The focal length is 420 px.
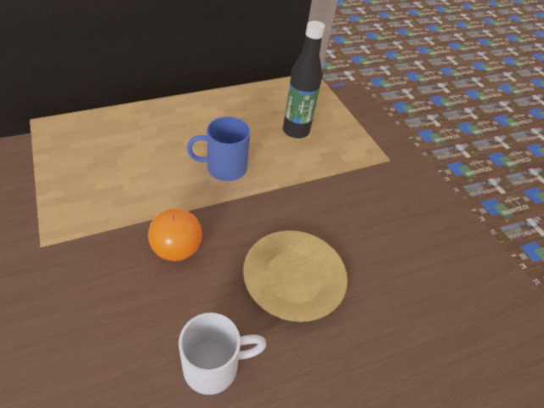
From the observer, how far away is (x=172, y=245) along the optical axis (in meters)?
0.608

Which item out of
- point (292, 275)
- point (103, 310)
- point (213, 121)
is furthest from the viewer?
point (213, 121)

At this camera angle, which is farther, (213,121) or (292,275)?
(213,121)

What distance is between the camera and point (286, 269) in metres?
0.667

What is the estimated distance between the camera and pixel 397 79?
2524 millimetres

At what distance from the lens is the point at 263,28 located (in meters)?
1.214

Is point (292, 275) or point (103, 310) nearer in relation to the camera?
point (103, 310)

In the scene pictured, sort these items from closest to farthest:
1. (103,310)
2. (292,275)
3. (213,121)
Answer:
(103,310) < (292,275) < (213,121)

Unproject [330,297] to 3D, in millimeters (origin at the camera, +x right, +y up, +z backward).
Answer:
(87, -141, -634)

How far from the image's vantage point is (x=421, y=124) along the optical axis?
2256 mm

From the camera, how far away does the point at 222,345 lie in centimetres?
57.5

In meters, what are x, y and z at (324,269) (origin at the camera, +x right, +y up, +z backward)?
(0.083, -0.105, -0.671)

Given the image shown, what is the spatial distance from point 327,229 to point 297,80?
284 millimetres

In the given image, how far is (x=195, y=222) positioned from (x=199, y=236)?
23mm

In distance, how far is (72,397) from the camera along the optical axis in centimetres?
51.4

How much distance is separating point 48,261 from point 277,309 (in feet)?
1.194

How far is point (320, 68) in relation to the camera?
0.778 metres

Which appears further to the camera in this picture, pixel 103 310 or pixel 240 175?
pixel 240 175

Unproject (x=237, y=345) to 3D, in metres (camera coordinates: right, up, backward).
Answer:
(-0.041, -0.169, -0.496)

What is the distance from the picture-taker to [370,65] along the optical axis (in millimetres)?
2596

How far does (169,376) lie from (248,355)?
10.8 centimetres

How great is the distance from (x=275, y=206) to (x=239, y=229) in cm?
8.4

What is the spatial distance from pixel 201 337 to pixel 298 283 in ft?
0.575
